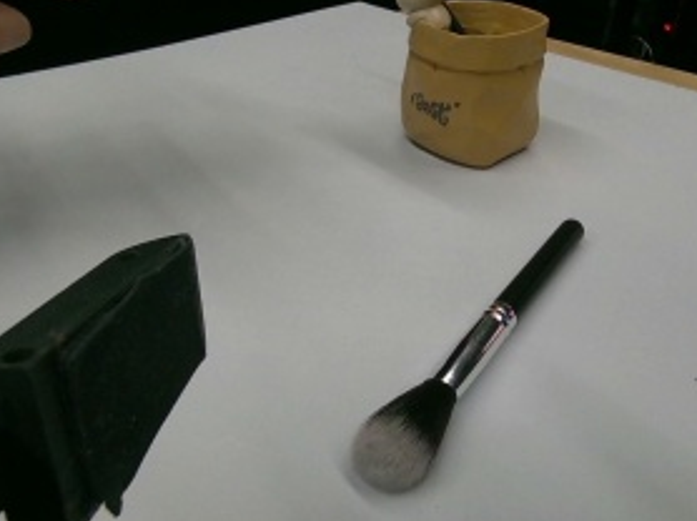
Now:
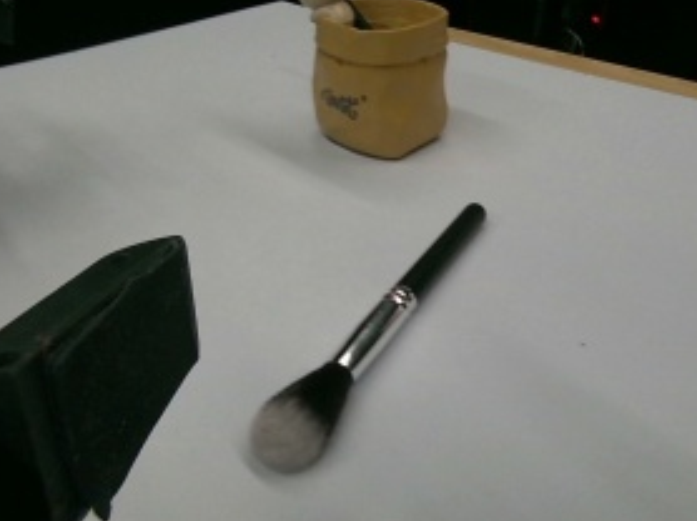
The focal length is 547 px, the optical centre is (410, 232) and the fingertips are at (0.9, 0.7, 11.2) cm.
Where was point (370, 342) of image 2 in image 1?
[472, 360]
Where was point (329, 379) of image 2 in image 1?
[433, 398]
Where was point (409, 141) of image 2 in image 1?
[499, 150]
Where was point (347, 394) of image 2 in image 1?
[451, 413]
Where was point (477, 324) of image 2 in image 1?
[580, 347]
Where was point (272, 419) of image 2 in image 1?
[377, 436]
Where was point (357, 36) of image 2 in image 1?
[455, 41]
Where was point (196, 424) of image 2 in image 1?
[296, 434]
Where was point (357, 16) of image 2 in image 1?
[453, 20]
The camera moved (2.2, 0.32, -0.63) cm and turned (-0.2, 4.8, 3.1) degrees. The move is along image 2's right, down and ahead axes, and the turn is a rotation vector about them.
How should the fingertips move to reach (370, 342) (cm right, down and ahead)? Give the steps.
Same point in image 1: (472, 360)
Lens distortion: small
Corrected for the turn = (472, 360) rotated by (0.2, -4.8, -3.1) degrees = (433, 355)
Parallax in x = 433 - 370 = 63 px
Pixels from centre = 433 - 410 = 23 px
Depth = (focal length * move right - pixels from centre * move ahead) / parallax = (547 * 2.2 - 23 * (-0.63)) / 63 = (1203.4 - (-14.49)) / 63 = 1217.89 / 63 = 19.3 cm
Right of the camera = (x - centre x) * depth / focal length = (370 - 410) * 19.3 / 547 = -1.4 cm
Down from the camera = (y - centre y) * depth / focal length = (342 - 232) * 19.3 / 547 = 3.9 cm
Offset = (right, down, depth) - fingertips = (-1.4, 3.9, 19.3) - (0.9, 0.7, 11.2) = (-2.3, 3.2, 8.1) cm
Would closing now pinch that exact spot? no
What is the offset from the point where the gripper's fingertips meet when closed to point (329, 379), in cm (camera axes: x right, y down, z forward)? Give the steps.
Same point in image 1: (433, 398)
Lens distortion: small
Corrected for the turn = (433, 398) rotated by (0.2, -4.8, -3.1) degrees = (396, 396)
Parallax in x = 396 - 329 = 67 px
Pixels from centre = 396 - 410 = -14 px
Depth = (focal length * move right - pixels from centre * move ahead) / parallax = (547 * 2.2 - (-14) * (-0.63)) / 67 = (1203.4 - 8.82) / 67 = 1194.58 / 67 = 17.8 cm
Right of the camera = (x - centre x) * depth / focal length = (329 - 410) * 17.8 / 547 = -2.6 cm
Down from the camera = (y - centre y) * depth / focal length = (379 - 232) * 17.8 / 547 = 4.8 cm
Offset = (right, down, depth) - fingertips = (-2.6, 4.8, 17.8) - (0.9, 0.7, 11.2) = (-3.5, 4.1, 6.6) cm
Would closing now pinch that exact spot? no
